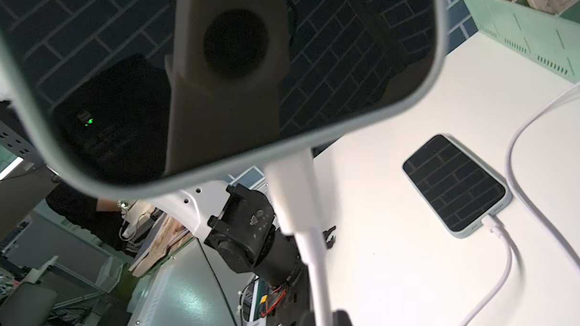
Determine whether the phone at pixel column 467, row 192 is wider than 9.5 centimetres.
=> No
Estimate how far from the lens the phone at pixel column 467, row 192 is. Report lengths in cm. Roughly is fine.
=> 35
